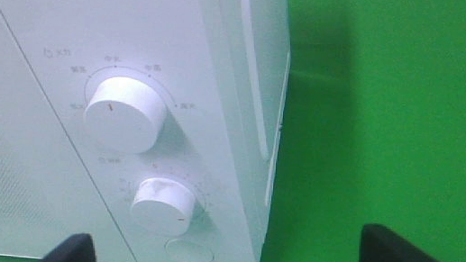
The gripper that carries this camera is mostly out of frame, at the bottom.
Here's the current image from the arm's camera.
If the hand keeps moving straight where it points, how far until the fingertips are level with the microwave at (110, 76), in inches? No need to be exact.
about 4 inches
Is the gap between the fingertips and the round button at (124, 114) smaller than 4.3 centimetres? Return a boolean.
false
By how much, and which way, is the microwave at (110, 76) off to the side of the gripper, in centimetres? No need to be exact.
5 centimetres left
